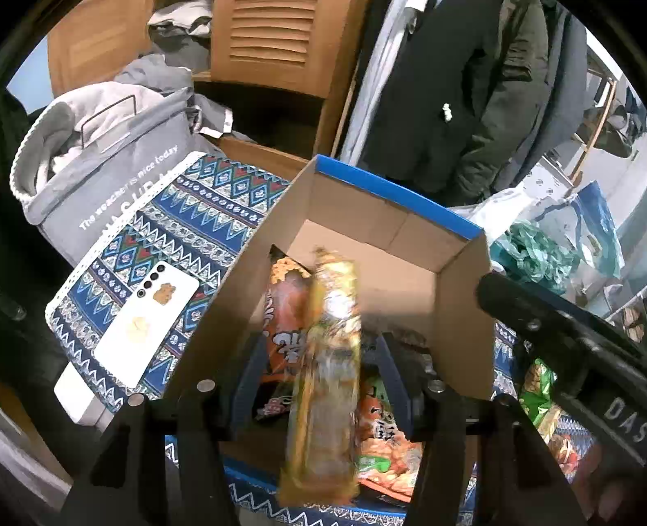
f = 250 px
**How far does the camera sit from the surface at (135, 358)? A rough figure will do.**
approximately 20cm

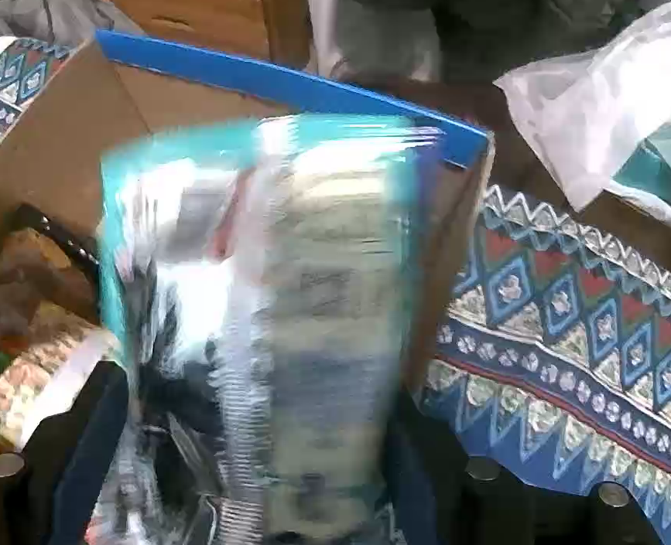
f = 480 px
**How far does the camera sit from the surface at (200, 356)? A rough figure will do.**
approximately 11cm

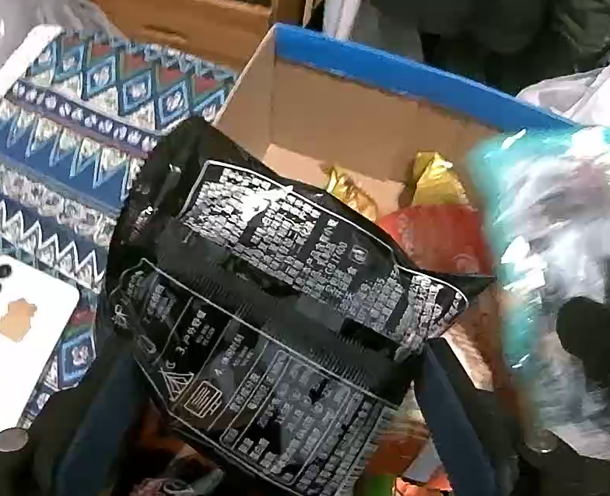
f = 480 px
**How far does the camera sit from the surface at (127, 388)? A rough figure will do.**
approximately 10cm

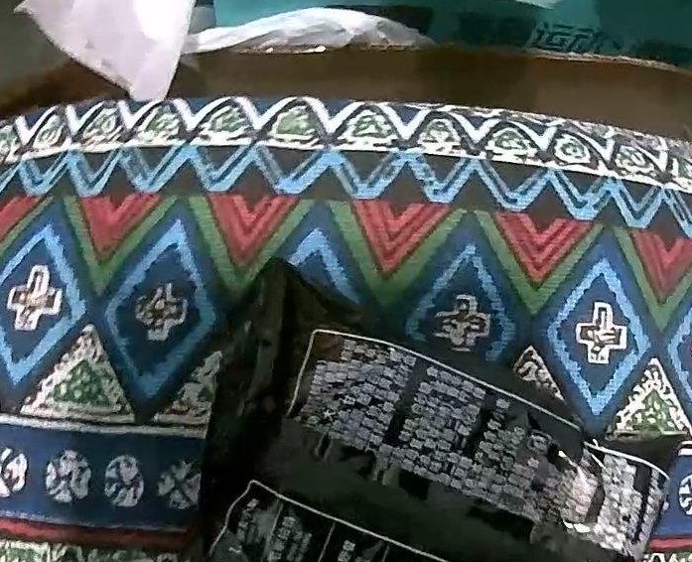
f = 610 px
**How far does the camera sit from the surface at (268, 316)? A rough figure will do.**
approximately 13cm

